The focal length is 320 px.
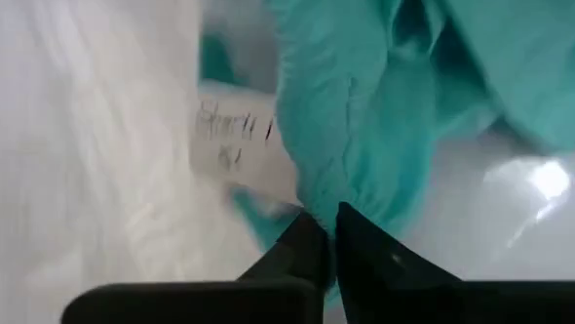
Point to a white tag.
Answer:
[232, 144]

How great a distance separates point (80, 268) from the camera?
133 millimetres

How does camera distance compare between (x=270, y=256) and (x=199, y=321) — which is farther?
(x=270, y=256)

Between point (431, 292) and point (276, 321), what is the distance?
0.066ft

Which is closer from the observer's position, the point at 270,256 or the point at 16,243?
the point at 270,256

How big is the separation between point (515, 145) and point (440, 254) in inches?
3.05

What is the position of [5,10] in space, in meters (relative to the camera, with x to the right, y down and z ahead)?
(-0.178, -0.096, 0.205)

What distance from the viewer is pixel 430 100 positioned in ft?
0.51

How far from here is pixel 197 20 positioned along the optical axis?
0.20 metres

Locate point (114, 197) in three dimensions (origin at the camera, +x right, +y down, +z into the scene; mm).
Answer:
(-80, 17, 149)

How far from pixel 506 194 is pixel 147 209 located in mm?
180

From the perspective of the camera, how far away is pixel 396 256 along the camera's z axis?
0.07m

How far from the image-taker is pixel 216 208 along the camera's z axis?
0.494 feet

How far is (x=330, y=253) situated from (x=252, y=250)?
0.06m

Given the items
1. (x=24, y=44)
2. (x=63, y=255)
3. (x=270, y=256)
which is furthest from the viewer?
(x=24, y=44)

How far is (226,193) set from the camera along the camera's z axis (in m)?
0.15

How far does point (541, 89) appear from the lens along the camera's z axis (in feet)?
0.50

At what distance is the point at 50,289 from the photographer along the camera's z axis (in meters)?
0.13
